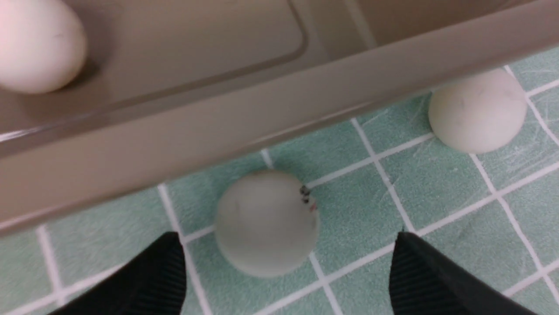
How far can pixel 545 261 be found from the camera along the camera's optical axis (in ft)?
0.600

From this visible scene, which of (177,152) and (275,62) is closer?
(177,152)

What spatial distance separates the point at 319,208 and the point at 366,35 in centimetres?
9.8

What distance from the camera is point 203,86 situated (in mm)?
187

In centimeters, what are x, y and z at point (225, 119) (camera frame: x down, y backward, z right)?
(-0.9, -8.6, -1.2)

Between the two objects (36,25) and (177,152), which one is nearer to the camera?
(177,152)

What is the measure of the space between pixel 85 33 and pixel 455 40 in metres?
0.163

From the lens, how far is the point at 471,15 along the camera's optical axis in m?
0.158

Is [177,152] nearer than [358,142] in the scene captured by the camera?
Yes

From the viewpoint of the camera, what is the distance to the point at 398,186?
18.5cm

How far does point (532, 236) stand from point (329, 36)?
13.9cm

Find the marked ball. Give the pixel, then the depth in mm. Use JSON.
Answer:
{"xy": [266, 222], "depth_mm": 138}

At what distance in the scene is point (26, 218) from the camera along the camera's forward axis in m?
0.072

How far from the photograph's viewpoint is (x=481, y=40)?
0.355 feet

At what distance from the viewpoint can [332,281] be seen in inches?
6.48

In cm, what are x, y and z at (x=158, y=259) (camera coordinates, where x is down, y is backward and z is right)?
(2.4, -9.7, -3.0)

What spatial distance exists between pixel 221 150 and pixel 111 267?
9.9 cm

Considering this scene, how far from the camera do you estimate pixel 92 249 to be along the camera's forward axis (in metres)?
0.156
